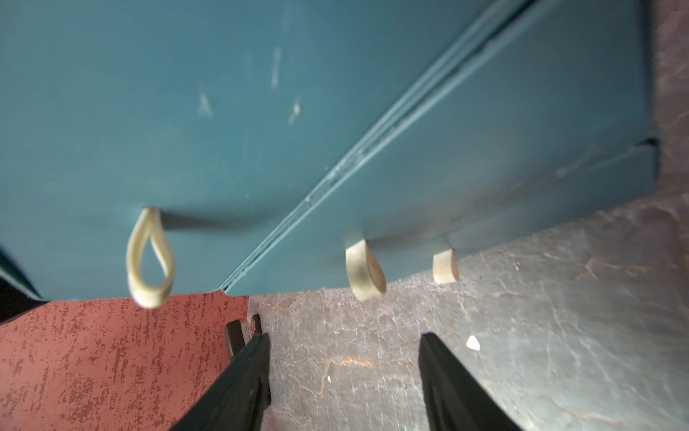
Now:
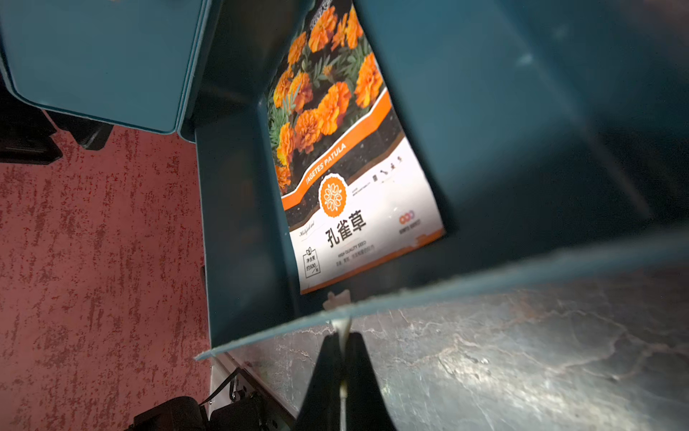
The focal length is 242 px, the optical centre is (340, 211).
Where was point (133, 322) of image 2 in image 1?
[155, 372]
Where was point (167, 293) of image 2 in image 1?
[190, 341]
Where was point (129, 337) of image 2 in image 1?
[151, 388]
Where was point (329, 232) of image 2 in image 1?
out of view
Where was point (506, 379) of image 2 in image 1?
out of view
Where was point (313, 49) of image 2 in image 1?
hidden
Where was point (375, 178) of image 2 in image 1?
out of view
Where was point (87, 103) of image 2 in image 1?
moved
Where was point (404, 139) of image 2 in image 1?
out of view
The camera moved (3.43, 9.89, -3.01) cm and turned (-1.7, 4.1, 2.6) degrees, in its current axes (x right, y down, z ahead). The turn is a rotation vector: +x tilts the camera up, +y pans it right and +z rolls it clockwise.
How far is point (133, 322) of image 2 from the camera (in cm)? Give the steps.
Same point in image 1: (155, 372)
Lens distortion: small, but non-square pixels can throw off triangulation
Depth by eye ≈ 52.6 cm
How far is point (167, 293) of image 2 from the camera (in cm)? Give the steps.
Same point in image 1: (190, 341)
Lens distortion: small, but non-square pixels can throw off triangulation
Depth by eye ≈ 56.9 cm
